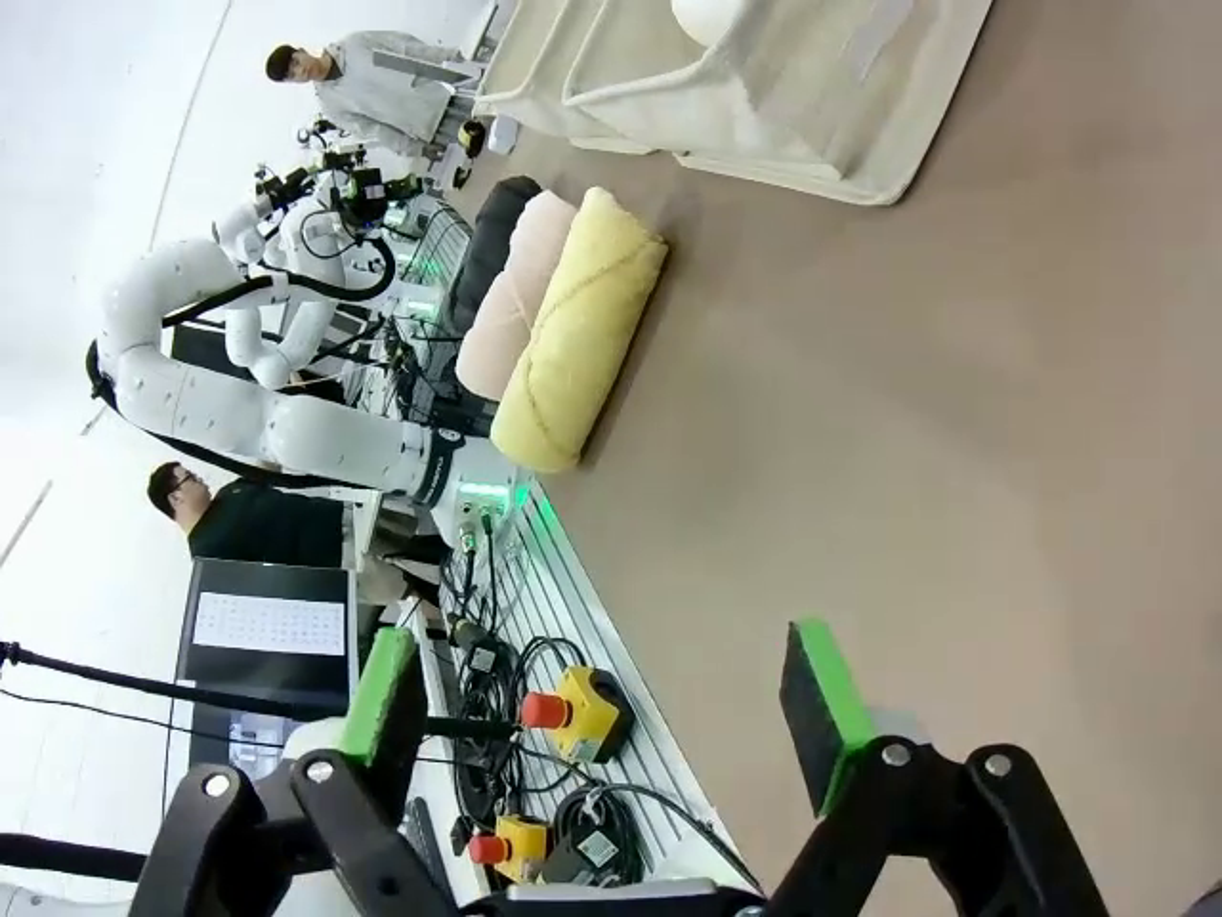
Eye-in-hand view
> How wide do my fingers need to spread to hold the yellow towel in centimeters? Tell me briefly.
Roughly 7.6 centimetres.
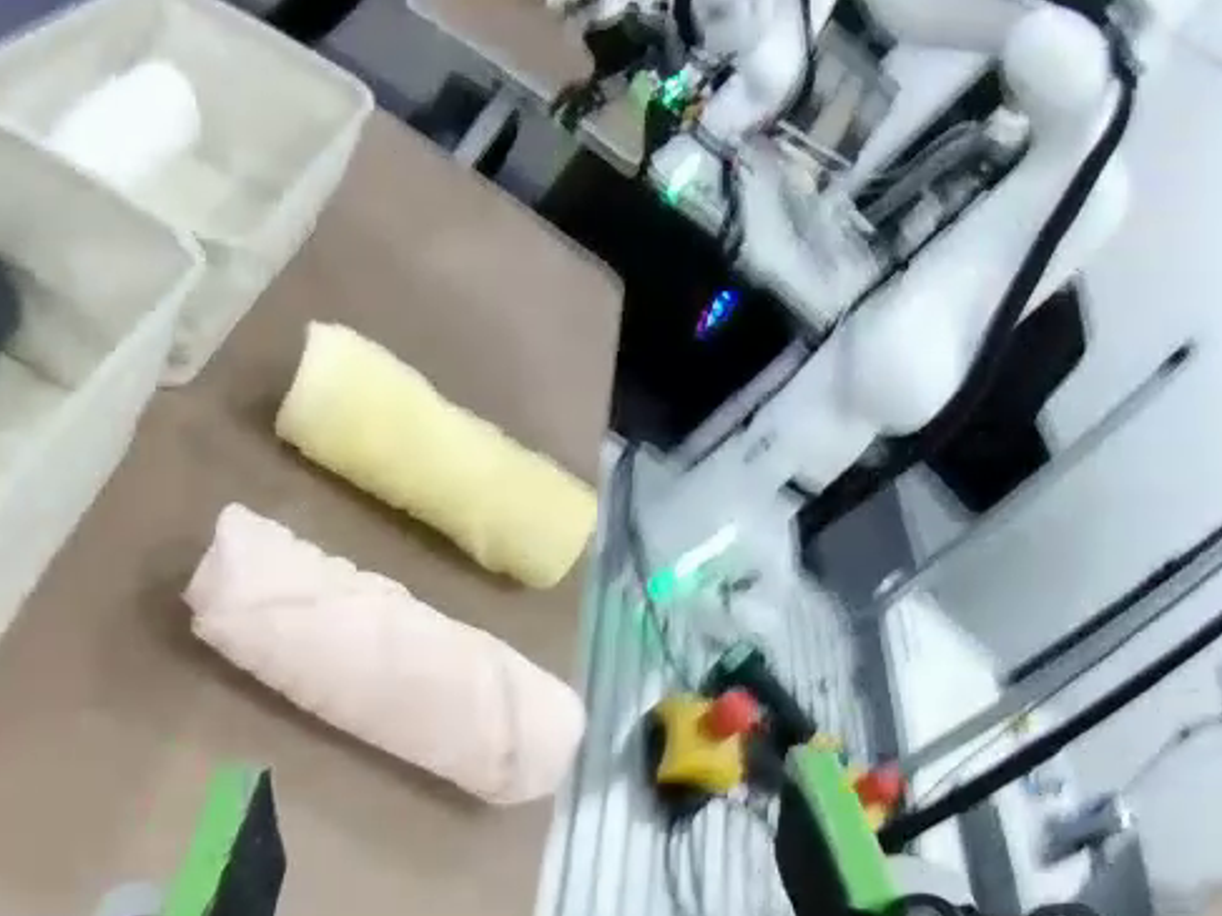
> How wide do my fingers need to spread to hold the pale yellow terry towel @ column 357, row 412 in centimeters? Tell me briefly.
Roughly 7.2 centimetres.
